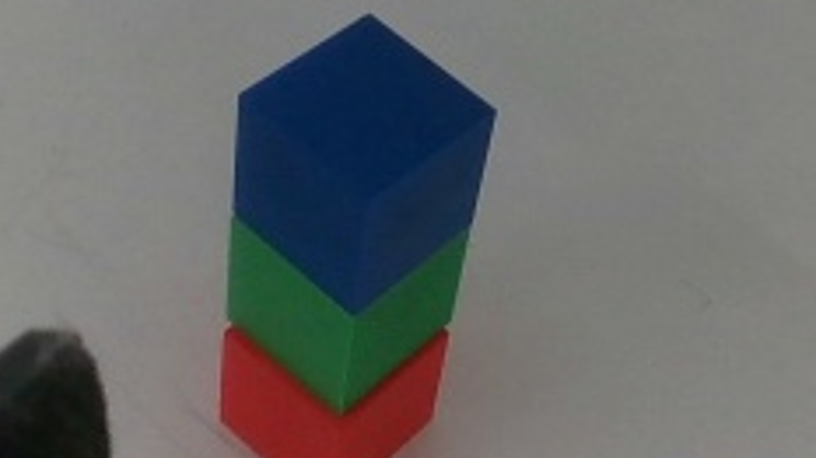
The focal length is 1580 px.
Query: How far should the jaws open to grab the blue cube seen at <365, 127> in centimeters?
Result: About 6.9 centimetres.
Query: depth of the green cube seen at <337, 347>
Answer in centimeters.
Result: I'd estimate 44.4 centimetres.
